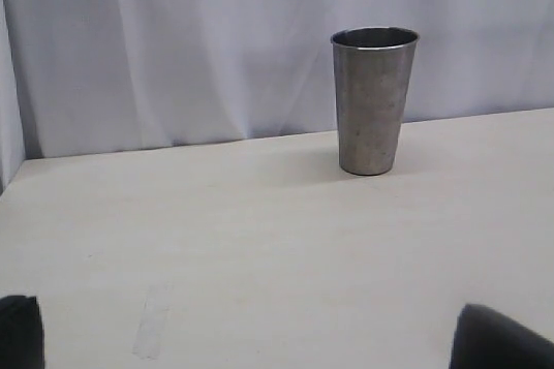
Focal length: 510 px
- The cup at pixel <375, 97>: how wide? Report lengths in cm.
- 7.1 cm
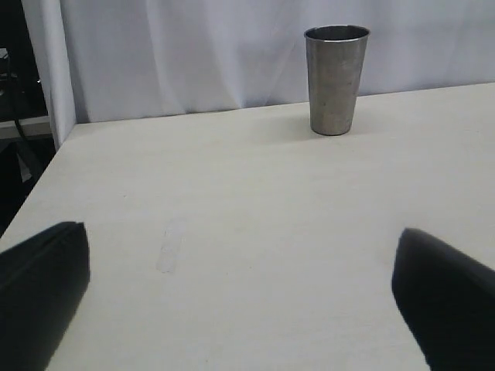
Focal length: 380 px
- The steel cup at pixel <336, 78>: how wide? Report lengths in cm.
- 7.1 cm
